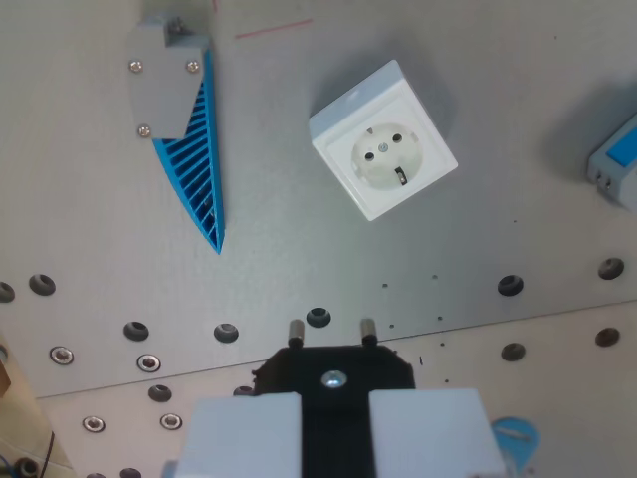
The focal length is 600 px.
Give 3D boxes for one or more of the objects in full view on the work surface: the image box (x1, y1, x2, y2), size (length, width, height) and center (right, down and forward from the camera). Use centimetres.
white power socket: [310, 61, 458, 220], [6.2, 5.9, 5.1], [3.6, -5.9, 35.5] cm

